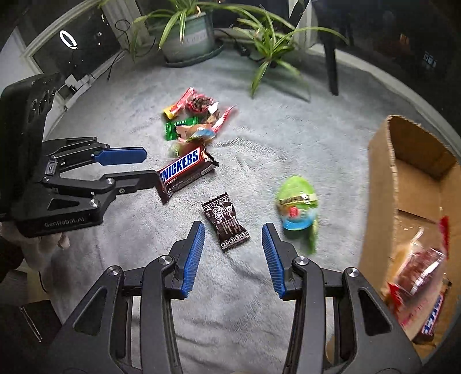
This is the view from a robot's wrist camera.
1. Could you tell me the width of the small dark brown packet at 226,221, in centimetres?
2.4
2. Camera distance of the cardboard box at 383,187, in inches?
4.5
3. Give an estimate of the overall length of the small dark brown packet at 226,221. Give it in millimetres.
50
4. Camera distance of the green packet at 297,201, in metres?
0.149
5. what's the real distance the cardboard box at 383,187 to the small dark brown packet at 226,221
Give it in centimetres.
15.2
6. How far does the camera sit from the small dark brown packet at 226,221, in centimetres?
16.3
